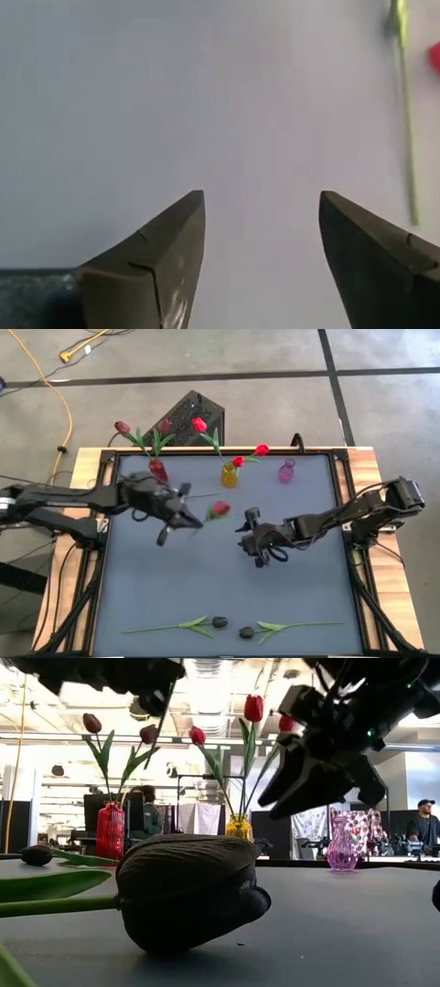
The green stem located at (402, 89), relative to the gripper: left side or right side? right
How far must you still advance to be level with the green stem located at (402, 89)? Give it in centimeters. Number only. 23.9
